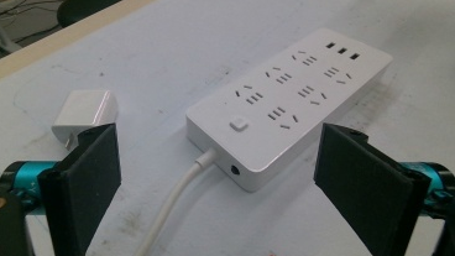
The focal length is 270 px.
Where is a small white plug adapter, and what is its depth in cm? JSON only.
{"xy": [89, 109], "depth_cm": 24.3}
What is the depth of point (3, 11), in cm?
190.4
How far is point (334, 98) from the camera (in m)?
0.240
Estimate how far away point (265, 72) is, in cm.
26.5
